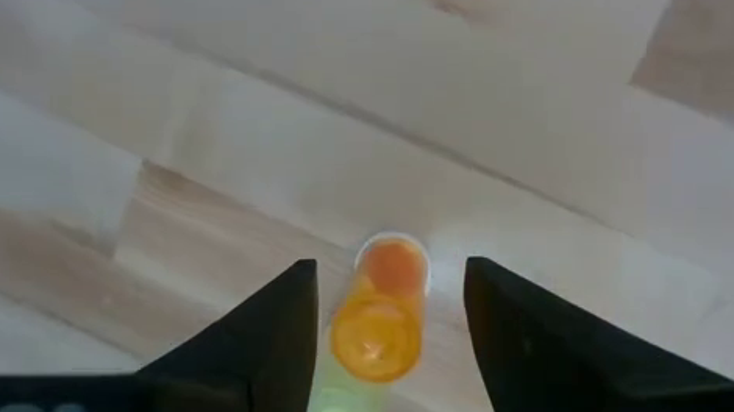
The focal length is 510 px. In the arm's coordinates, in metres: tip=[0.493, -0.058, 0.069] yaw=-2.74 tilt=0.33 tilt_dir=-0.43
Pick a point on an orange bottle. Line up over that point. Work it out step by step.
Orange bottle: pixel (375, 333)
Going straight down, the gripper lands at: (425, 228)
Gap right in the picture ≈ -0.006 m
Gap up in the picture ≈ -0.015 m
Picture right, in the arm's axes = (cos(yaw), sin(yaw)) = (cos(-2.74), sin(-2.74)) = (-0.920, -0.391)
Picture up, in the arm's axes = (-sin(yaw), cos(yaw)) = (0.391, -0.920)
Move = gap right × picture right + gap up × picture up = -0.006 × (-0.920, -0.391) + (-0.015) × (0.391, -0.920) = (0.000, 0.016) m
Goal = tip + move = (0.493, -0.058) + (0.000, 0.016) = (0.493, -0.042) m
Length of the move = √(0.000² + 0.016²) = 0.016 m
Lined up already (within 0.02 m)? 0.016 < 0.02, so yes
